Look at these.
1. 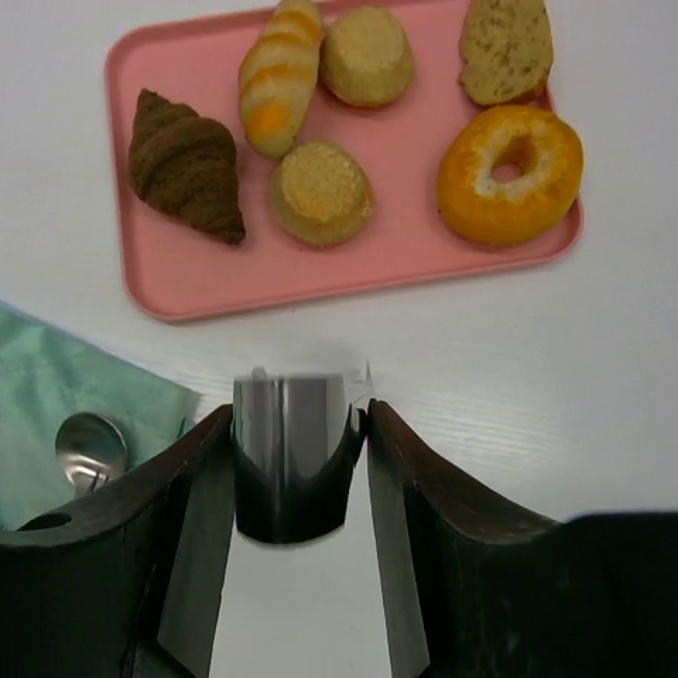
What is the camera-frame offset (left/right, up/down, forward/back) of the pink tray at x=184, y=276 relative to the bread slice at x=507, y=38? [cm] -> Left: 21.6 cm, then down: 16.1 cm, then back: 0.4 cm
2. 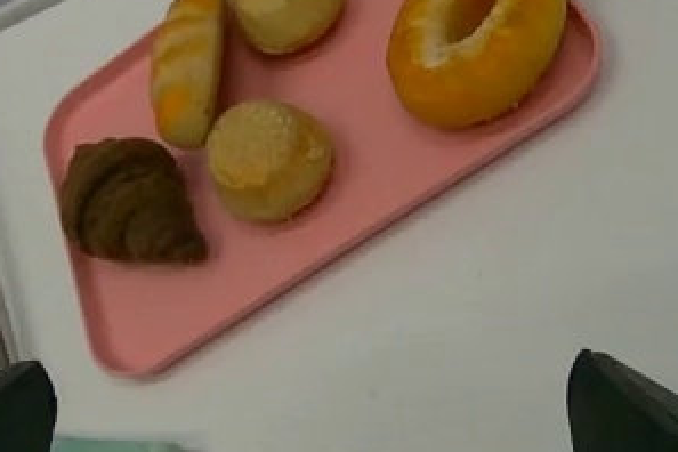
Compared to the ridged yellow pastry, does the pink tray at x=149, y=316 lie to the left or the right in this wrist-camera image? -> Left
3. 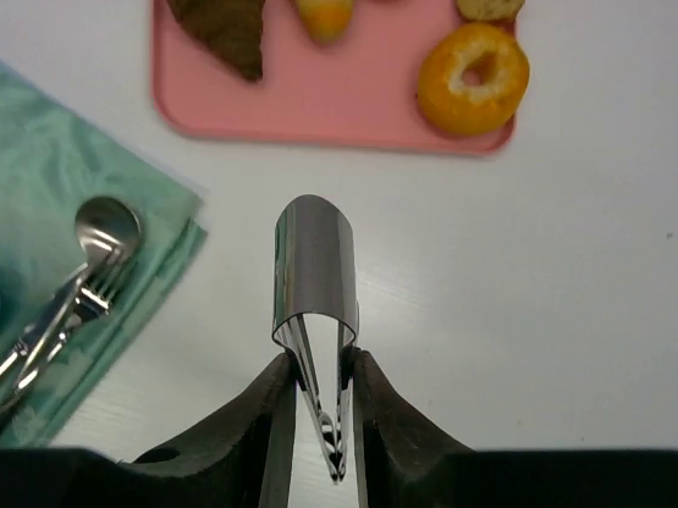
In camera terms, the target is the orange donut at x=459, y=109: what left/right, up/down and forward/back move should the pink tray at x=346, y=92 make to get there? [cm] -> Right: 9.1 cm, then down: 1.9 cm, then back: 1.2 cm
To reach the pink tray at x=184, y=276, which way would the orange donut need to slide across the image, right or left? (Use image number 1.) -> Left
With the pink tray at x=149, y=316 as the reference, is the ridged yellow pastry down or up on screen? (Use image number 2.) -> Up
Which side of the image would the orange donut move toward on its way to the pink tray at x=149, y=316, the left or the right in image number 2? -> Left
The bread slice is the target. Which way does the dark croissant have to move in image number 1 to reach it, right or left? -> Right
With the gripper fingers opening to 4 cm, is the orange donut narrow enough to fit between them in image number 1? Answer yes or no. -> No
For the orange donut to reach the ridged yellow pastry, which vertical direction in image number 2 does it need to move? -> Down
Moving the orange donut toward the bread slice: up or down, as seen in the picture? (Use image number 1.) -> Up
